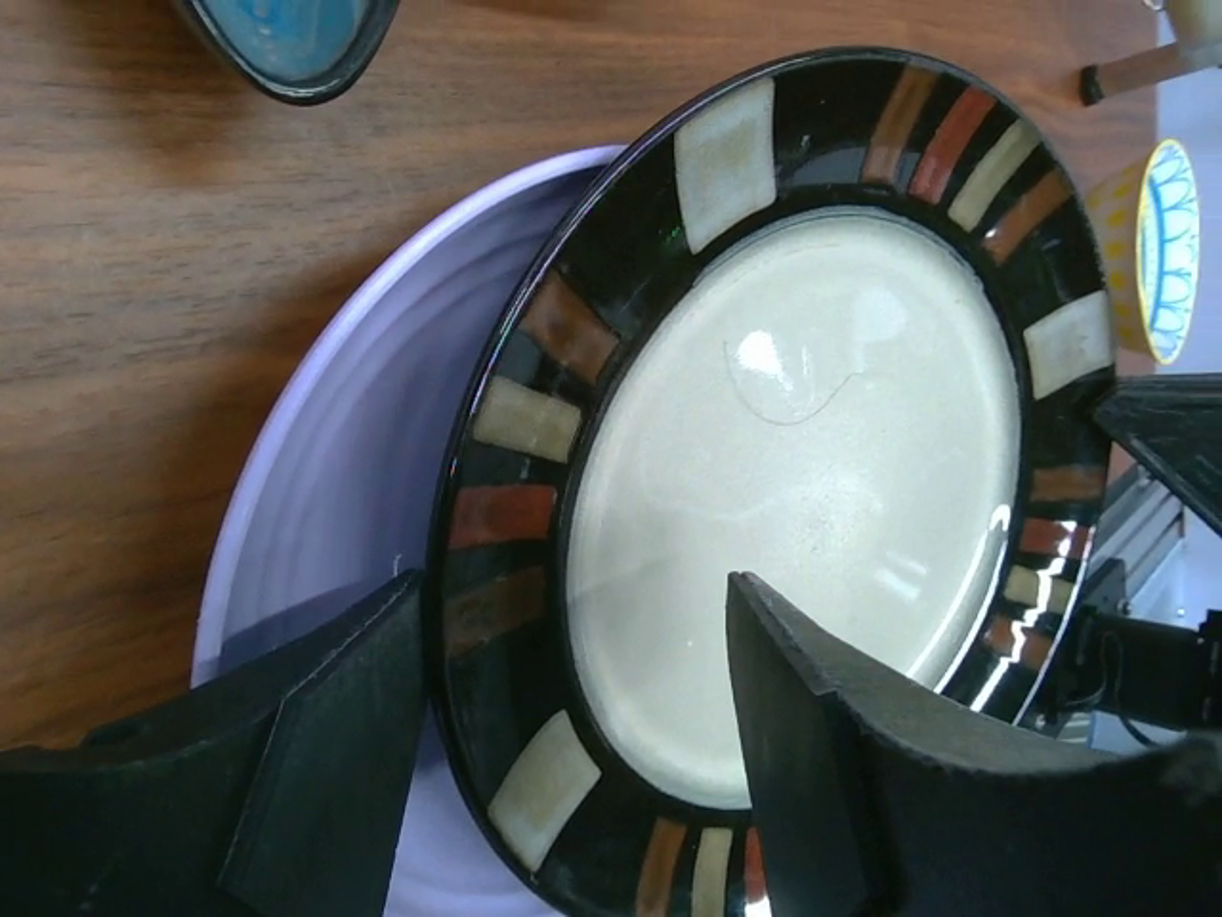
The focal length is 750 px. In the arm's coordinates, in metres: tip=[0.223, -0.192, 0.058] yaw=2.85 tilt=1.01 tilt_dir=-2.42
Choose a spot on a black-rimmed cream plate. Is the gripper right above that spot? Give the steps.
Black-rimmed cream plate: pixel (804, 352)
Spot straight below the gripper: (559, 581)
Error right in the image ≈ 0.066 m
Error up in the image ≈ 0.051 m
Image right, in the arm's axes = (cos(yaw), sin(yaw)) = (cos(2.85), sin(2.85)) = (-0.958, 0.287)
Image up, in the arm's axes = (-sin(yaw), cos(yaw)) = (-0.287, -0.958)
Move = error right · image right + error up · image up = 0.066 · (-0.958, 0.287) + 0.051 · (-0.287, -0.958) = (-0.078, -0.030) m
New position = tip + move = (0.223, -0.192) + (-0.078, -0.030) = (0.145, -0.222) m
Distance to move = √((-0.078)² + (-0.030)²) = 0.084 m
Lined up (within 0.02 m)? 0.084 ≥ 0.02, so no
